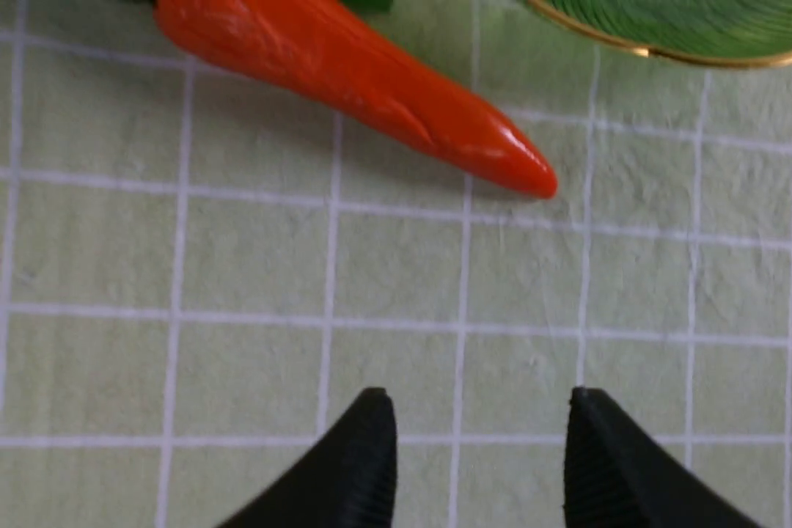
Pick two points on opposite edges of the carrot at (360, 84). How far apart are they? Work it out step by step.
Physical span ≈ 2.7 cm
Endpoints: (348, 115), (382, 36)
Span in the image = √((382 − 348)² + (115 − 36)²) = 86 px
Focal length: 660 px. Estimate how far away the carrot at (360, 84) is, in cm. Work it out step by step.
Distance from the camera = focal length × physical span / span in the image = 660 × 2.7 / 86 = 20.7 cm
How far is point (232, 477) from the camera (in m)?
0.216
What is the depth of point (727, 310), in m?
0.271
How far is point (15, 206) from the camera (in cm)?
20.0
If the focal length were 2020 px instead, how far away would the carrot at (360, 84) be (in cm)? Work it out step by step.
Distance from the camera = focal length × physical span / span in the image = 2020 × 2.7 / 86 = 63.4 cm
